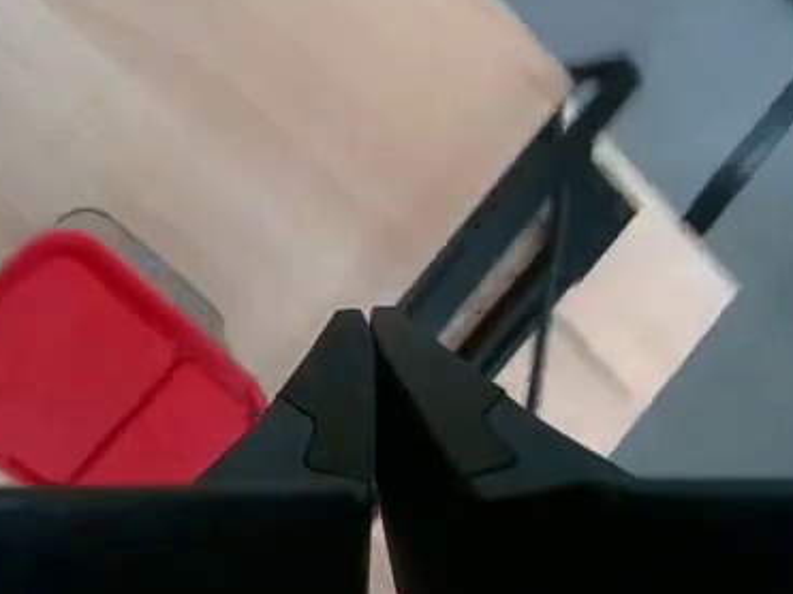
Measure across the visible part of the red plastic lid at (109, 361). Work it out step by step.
Real size ~ 4.9 cm
Endpoints: (9, 473), (165, 300)
Apparent size = sqrt((165 - 9)**2 + (473 - 300)**2) = 233 px
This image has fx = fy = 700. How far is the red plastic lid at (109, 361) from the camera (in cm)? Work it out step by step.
Distance from the camera = focal length * real size / apparent size = 700 * 4.9 / 233 = 14.7 cm
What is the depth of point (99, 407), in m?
0.148
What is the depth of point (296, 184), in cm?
23.5
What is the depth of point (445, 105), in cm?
24.5
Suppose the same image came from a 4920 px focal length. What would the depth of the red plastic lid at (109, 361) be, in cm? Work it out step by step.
Distance from the camera = focal length * real size / apparent size = 4920 * 4.9 / 233 = 103.5 cm
